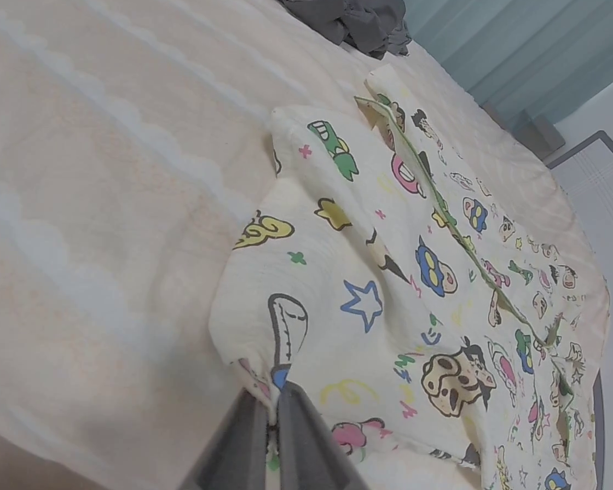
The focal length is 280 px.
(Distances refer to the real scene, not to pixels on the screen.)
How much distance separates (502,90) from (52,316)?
6.308 ft

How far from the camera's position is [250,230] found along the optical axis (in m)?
0.134

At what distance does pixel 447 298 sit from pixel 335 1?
378mm

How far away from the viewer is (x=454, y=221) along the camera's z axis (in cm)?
27.1

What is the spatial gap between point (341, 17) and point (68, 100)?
0.378 metres

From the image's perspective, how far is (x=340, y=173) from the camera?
16.4 centimetres

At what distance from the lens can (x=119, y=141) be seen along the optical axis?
114mm

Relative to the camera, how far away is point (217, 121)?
6.20 inches

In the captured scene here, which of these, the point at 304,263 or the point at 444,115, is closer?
the point at 304,263

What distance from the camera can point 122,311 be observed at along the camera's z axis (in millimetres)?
90

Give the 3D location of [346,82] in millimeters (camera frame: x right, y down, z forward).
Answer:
(48, -181, 292)

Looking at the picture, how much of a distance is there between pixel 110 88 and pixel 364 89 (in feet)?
0.925

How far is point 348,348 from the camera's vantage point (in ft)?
0.424

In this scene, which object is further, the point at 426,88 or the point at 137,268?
the point at 426,88

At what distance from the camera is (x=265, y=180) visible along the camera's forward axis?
156 mm

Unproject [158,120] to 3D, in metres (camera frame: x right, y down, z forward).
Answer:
(-0.079, -0.068, 0.133)

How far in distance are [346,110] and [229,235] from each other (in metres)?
0.191

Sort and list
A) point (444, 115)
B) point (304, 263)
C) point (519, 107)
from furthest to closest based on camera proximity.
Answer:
point (519, 107) > point (444, 115) > point (304, 263)

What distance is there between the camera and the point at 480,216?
331 mm

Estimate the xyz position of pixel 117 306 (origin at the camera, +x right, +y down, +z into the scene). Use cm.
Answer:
(-6.9, 2.3, 8.9)

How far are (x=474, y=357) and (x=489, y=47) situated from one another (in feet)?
5.397

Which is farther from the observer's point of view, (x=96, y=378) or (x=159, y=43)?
(x=159, y=43)

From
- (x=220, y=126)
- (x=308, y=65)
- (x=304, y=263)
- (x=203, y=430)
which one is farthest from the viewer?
(x=308, y=65)
